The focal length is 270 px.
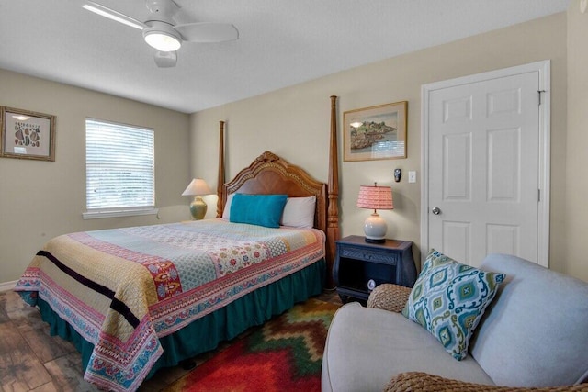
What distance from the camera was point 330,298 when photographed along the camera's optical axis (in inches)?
112

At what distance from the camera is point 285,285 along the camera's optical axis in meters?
2.50

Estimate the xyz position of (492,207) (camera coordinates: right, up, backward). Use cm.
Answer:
(167, -10, -229)

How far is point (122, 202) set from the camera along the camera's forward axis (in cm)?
399

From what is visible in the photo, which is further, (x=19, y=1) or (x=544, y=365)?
(x=19, y=1)

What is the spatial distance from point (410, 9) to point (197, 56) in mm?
1924

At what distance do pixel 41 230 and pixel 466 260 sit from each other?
4614 millimetres

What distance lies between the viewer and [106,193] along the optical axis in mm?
3818

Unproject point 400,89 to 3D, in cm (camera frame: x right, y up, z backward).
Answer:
(106, 106, -272)

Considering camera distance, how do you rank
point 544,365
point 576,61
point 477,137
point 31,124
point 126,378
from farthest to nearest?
point 31,124
point 477,137
point 576,61
point 126,378
point 544,365

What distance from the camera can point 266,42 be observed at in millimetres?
2447

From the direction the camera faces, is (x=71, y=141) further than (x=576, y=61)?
Yes

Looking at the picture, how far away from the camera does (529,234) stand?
2.15 metres

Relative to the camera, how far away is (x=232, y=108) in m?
4.14

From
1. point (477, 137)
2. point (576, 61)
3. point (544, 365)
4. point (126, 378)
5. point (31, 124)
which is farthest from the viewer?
point (31, 124)

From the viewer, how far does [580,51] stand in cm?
180

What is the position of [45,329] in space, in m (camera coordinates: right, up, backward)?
(-2.02, -1.08, -2.22)

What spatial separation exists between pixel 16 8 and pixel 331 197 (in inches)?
117

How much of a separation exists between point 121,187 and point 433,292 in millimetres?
4190

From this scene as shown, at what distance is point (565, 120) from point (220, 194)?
384 cm

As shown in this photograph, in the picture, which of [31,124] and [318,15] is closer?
[318,15]

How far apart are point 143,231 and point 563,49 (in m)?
3.85

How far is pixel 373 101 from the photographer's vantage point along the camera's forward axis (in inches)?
114
